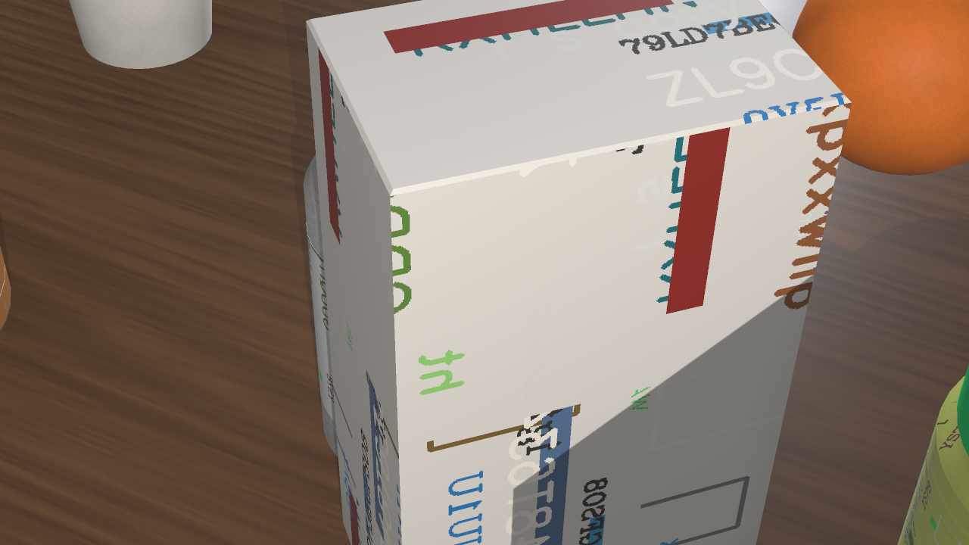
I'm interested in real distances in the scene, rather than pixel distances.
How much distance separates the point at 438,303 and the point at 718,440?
9.2 centimetres

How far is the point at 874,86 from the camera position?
494mm

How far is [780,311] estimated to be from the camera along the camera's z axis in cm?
32.3

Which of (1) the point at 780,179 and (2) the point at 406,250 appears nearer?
(2) the point at 406,250

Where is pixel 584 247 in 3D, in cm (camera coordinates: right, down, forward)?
(1.9, -0.5, 29.0)

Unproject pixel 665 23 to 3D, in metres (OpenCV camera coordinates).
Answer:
(0.037, -0.051, 0.308)

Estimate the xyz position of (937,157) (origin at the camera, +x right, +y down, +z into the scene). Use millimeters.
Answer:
(154, -39, 507)

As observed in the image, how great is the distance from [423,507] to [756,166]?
0.339 ft

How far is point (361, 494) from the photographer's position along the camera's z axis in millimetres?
372

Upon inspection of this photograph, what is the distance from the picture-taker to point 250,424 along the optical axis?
44.3cm

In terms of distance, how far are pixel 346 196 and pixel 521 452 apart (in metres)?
0.068

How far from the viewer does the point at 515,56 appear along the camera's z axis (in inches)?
11.73

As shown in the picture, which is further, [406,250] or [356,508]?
[356,508]

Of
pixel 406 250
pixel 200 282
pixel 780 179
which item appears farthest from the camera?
pixel 200 282

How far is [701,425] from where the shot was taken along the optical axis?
0.340 metres

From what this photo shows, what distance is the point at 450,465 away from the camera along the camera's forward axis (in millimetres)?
319

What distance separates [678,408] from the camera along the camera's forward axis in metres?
0.333

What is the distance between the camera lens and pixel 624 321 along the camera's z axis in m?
0.308

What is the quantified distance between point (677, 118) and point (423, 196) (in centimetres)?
5.2

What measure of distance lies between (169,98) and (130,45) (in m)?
0.027

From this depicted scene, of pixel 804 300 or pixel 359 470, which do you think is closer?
pixel 804 300

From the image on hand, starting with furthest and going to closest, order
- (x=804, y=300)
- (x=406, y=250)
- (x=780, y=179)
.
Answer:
(x=804, y=300)
(x=780, y=179)
(x=406, y=250)

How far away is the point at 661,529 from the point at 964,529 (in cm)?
8.0
